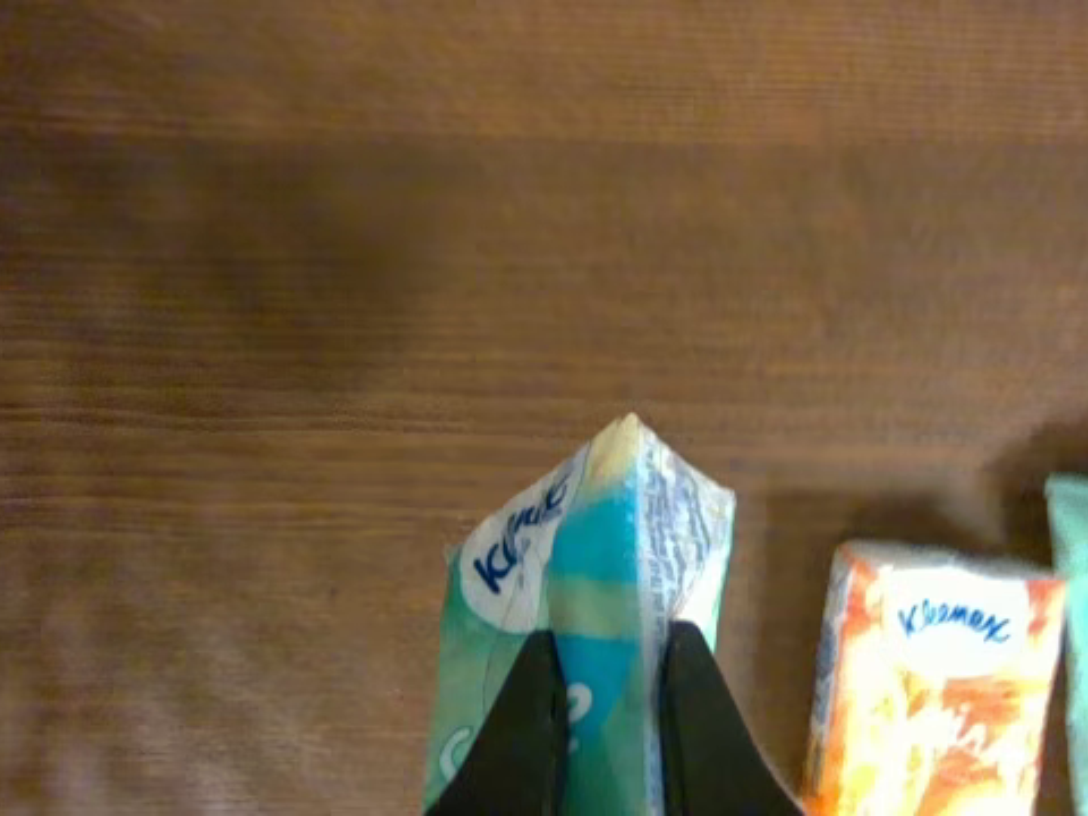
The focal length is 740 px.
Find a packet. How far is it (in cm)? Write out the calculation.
Location: (941, 622)
Opposite edges: (816, 675), (1048, 702)
Apparent size = sqrt((1048 - 816)**2 + (702 - 675)**2) = 234 px
True size ~ 5.6 cm
Depth = focal length * true size / apparent size = 740 * 5.6 / 234 = 17.7 cm
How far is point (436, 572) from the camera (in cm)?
19.8
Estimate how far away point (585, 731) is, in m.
0.08
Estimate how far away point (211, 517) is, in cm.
19.5
